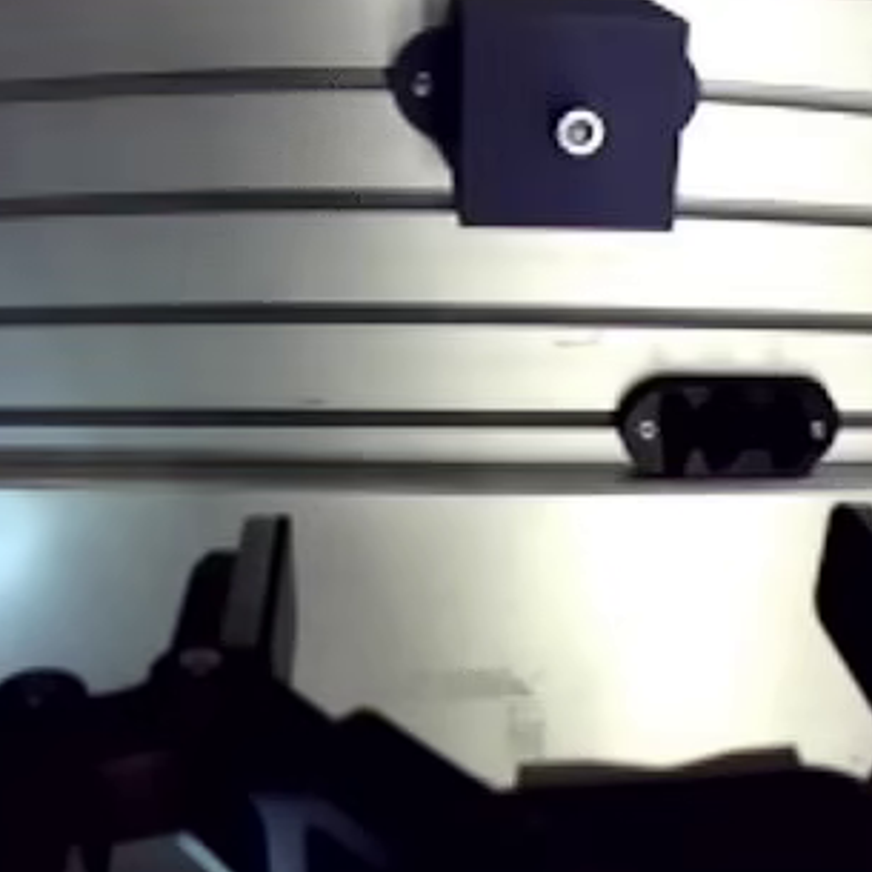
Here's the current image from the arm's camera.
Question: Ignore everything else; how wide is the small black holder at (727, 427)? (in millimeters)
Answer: 45 mm or so.

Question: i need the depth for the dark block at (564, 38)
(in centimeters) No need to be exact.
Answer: Its depth is about 33 cm.

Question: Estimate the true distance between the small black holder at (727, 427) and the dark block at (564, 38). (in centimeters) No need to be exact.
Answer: The distance is about 20 cm.

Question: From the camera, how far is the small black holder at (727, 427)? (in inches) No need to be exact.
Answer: Roughly 18 in.

